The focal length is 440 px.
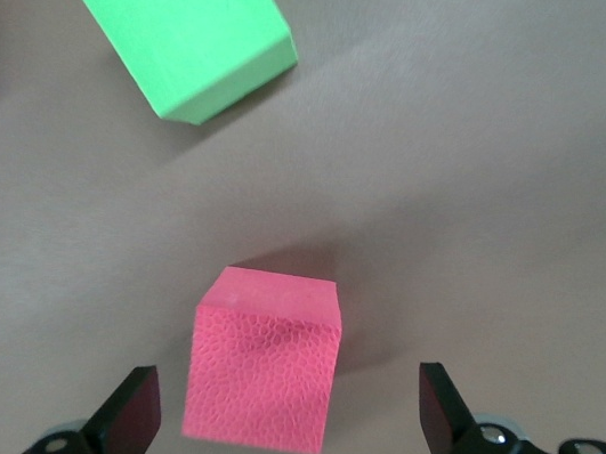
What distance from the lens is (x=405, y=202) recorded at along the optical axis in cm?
23.2

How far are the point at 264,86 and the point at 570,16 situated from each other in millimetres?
158

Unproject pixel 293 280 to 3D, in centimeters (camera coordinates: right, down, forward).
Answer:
(-0.5, 2.8, 23.3)

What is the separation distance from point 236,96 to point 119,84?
64 millimetres

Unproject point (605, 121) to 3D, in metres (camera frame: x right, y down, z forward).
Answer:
(0.157, -0.055, 0.220)

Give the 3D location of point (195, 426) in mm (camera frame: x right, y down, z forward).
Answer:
(-46, 85, 192)

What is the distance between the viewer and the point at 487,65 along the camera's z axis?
0.218 metres

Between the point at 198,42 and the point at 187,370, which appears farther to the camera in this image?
the point at 187,370

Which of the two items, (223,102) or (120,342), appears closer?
(223,102)

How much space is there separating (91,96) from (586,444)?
245mm

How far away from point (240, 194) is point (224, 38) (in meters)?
0.088

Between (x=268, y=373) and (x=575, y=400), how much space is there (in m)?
0.185

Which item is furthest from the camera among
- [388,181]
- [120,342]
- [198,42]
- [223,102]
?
[120,342]

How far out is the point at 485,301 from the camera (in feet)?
0.786

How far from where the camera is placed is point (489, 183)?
22.8 centimetres

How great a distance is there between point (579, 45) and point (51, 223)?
0.290 m

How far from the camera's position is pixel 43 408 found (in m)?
0.259

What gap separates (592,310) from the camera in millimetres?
238

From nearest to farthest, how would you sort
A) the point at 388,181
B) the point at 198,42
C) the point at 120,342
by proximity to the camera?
the point at 198,42
the point at 388,181
the point at 120,342

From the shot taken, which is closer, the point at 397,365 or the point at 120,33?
the point at 120,33

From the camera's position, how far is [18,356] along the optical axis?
0.834 ft

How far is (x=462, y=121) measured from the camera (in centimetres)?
22.3

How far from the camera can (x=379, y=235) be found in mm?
235
